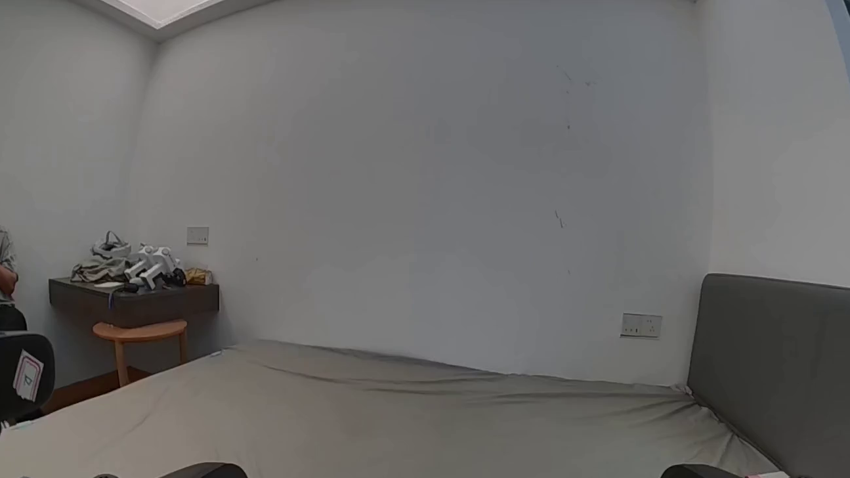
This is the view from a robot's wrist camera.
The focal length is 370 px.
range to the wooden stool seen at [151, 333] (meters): 1.14
